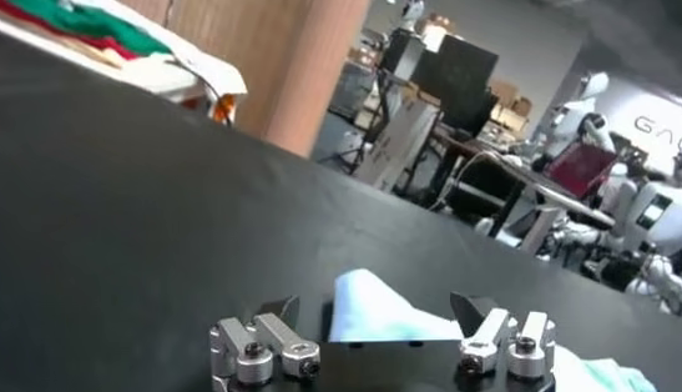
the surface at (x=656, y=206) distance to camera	180.2 cm
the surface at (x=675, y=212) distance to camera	173.3 cm
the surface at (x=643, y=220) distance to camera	182.1 cm
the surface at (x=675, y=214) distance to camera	173.1 cm
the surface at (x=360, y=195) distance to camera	45.7 cm
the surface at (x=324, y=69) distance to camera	156.9 cm
